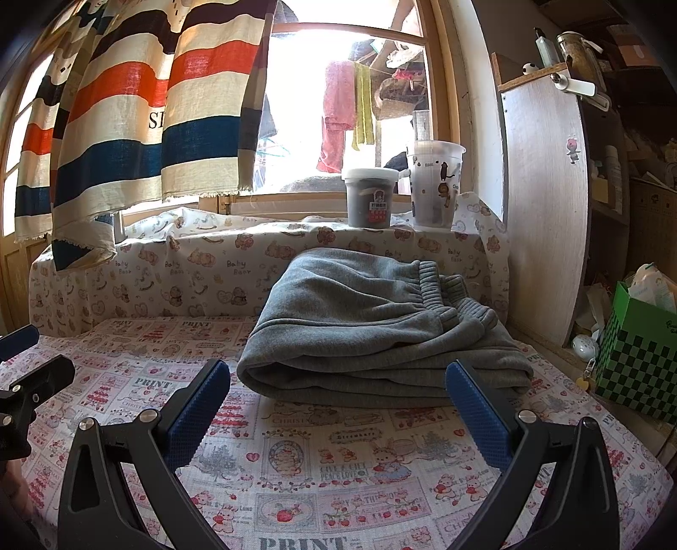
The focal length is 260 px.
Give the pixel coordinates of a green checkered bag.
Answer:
(635, 360)

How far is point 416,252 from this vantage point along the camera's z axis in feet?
1.46

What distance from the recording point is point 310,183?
65.4cm

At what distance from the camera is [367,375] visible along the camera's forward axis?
0.23 m

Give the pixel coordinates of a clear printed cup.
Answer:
(436, 186)

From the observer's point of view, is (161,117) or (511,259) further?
(511,259)

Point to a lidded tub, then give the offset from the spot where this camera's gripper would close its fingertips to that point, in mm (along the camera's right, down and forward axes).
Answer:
[370, 197], offset (54, -186, 296)

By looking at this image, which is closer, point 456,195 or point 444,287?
point 444,287

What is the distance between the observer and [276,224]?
1.482 feet

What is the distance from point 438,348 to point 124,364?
1.278 ft

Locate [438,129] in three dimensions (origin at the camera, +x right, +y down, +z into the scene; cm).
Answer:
(25.4, -39.3, 53.5)

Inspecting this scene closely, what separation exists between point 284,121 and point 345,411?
1042mm

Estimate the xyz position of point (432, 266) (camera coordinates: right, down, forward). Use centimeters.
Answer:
(12.4, -2.4, 32.6)

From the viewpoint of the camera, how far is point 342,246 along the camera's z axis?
1.386ft

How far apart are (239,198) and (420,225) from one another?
0.38 meters

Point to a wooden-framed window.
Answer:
(347,106)

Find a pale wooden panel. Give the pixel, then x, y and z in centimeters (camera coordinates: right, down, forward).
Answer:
(546, 203), at (36.7, -14.3, 33.2)

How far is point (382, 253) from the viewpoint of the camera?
0.44m

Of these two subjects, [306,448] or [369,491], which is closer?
[369,491]

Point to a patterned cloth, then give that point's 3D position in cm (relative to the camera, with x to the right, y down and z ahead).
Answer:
(322, 466), at (-1.2, 13.8, 16.3)

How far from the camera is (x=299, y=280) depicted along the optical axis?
27.8 cm

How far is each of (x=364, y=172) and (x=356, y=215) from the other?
0.08m

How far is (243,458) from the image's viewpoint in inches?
6.39
